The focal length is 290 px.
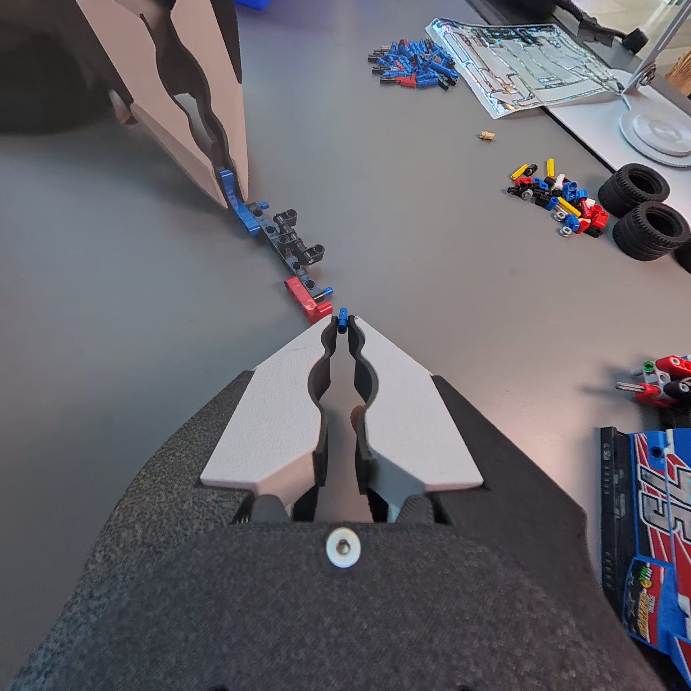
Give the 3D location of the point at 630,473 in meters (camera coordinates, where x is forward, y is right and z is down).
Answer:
(0.162, 0.159, 0.071)

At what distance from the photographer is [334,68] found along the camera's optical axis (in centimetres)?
28.9

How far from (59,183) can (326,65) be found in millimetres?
260

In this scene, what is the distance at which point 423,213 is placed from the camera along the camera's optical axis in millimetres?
229

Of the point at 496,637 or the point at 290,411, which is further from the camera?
the point at 290,411

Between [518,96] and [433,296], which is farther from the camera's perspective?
[518,96]

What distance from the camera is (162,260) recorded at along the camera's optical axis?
18.6cm

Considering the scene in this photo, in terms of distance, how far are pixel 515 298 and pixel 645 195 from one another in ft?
0.493

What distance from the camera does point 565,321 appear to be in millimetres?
206

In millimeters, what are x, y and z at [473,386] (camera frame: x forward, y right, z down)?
(179, 79, 25)

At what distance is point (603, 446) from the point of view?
17.2 cm

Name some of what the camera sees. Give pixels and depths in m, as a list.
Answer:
- partly built blue car (658, 523): 0.142 m
- sticker sheet (523, 67): 0.327 m
- small blue pin (342, 320): 0.139 m
- assembly (288, 247): 0.186 m

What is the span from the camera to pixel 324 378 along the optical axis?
0.106m

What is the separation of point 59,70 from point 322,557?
35.7 cm

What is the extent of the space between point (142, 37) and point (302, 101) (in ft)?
0.481

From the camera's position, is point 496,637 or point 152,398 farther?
point 152,398

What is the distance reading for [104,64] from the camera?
14.5 cm

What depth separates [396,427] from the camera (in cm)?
7.7
